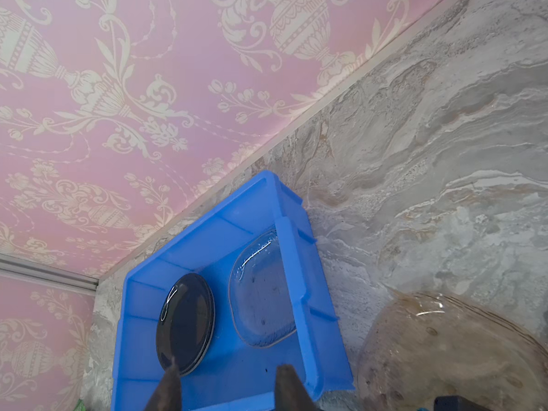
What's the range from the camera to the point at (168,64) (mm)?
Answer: About 444 mm from the camera.
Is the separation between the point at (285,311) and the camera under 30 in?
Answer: yes
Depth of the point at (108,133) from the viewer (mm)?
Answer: The depth is 512 mm.
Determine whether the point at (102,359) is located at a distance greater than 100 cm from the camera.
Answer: no
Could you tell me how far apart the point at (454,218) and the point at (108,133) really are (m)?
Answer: 0.518 m
